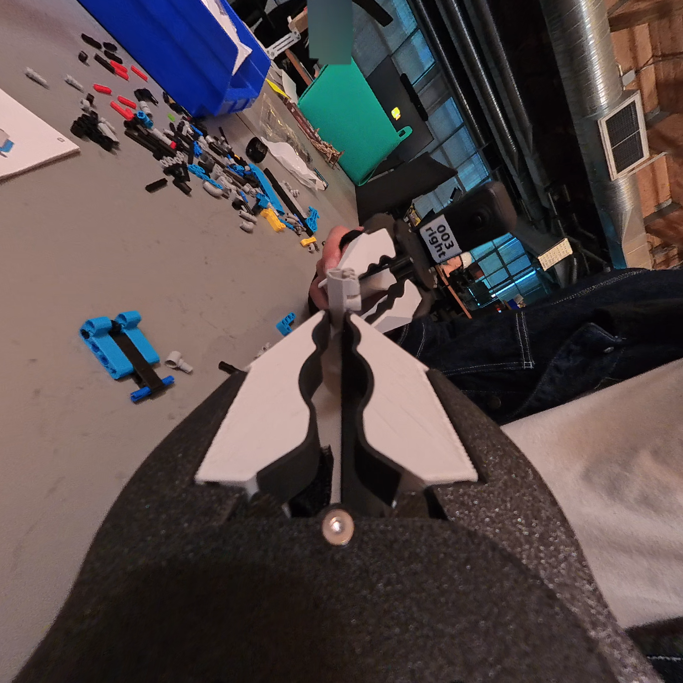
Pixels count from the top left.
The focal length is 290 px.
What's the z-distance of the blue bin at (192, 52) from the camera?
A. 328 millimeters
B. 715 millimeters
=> A
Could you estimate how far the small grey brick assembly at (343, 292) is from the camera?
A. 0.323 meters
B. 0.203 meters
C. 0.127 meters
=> C
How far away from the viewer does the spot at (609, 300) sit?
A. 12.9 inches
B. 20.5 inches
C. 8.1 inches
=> A
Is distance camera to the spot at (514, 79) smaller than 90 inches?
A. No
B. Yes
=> A
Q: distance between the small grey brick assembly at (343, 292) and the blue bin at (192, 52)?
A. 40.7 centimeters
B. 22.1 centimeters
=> A
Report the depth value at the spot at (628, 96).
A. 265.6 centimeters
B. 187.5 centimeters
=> A
